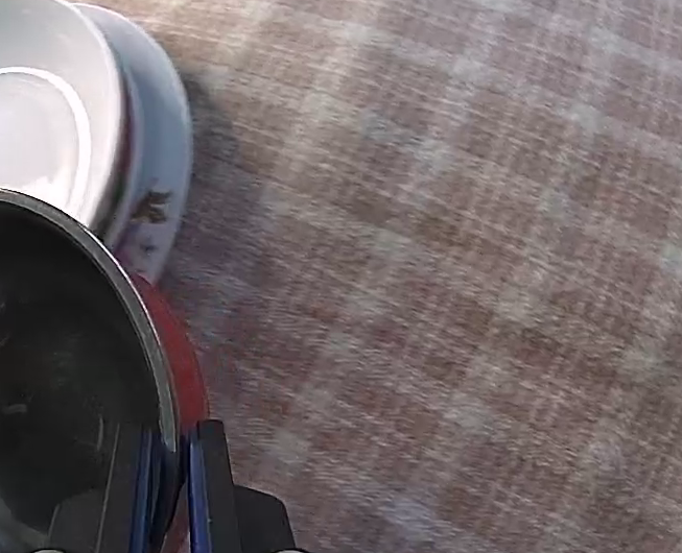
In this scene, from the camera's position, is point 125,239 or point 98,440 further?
point 125,239

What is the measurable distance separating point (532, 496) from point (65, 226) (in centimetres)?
16.6

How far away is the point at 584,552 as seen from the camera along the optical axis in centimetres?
19.2

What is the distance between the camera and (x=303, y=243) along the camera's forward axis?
23.6cm

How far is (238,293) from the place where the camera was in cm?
23.5

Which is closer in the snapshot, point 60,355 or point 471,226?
point 60,355

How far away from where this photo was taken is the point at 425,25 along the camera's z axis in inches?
10.02

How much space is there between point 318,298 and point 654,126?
148mm

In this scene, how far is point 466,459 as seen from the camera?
207 mm

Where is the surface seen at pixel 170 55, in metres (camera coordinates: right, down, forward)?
(-0.073, -0.100, 0.270)

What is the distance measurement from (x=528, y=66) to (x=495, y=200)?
0.199 ft

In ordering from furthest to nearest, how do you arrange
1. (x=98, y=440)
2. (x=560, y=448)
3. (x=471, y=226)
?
(x=471, y=226) > (x=560, y=448) > (x=98, y=440)

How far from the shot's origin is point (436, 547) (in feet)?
0.656

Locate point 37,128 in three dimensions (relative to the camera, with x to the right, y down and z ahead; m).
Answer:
(-0.128, -0.065, 0.250)

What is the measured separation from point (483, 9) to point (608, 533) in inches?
8.05

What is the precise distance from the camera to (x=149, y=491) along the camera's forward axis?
98mm

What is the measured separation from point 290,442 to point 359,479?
1.07 inches

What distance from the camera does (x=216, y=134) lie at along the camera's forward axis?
25.4cm

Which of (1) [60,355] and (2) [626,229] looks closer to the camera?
(1) [60,355]

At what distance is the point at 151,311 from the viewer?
12.1 cm

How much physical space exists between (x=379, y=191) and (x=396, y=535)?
0.396 feet

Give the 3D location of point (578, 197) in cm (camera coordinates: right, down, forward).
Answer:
(8.8, -2.8, 22.5)

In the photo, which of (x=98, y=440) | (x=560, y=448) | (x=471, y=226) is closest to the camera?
(x=98, y=440)
